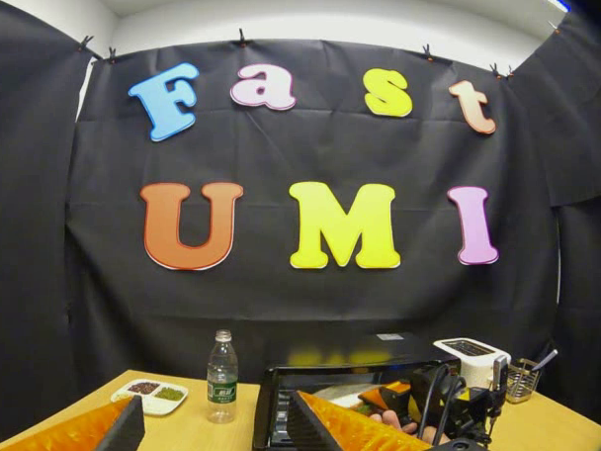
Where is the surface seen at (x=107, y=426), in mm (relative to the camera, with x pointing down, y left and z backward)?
(88, 70, -81)

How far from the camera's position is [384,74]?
1.141 meters

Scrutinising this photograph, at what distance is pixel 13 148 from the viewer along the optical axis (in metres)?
0.593

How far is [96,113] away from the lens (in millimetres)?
900

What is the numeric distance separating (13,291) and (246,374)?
2.416 ft

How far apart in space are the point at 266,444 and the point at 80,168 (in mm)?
1018

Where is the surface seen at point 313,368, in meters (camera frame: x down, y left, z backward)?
(0.231, -0.029, -0.417)

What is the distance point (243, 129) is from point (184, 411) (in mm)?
955

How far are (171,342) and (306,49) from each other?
1328 millimetres

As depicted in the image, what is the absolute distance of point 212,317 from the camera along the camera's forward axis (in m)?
0.856

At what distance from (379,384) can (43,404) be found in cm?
93.1

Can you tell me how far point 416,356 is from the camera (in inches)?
18.53

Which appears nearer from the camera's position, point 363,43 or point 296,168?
point 296,168

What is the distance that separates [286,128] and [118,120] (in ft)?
1.947

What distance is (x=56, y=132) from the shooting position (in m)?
0.752

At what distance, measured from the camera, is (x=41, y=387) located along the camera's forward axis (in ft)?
1.853

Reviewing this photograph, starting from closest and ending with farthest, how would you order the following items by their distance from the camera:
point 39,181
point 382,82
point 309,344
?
1. point 309,344
2. point 39,181
3. point 382,82

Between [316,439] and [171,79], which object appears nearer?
[316,439]

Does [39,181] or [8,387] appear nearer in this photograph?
[8,387]

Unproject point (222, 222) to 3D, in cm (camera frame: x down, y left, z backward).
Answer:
(-1.4, 23.2, -93.2)

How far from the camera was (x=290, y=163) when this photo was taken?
1.011m

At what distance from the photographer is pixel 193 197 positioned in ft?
3.063

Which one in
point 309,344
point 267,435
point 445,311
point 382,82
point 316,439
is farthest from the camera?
point 382,82
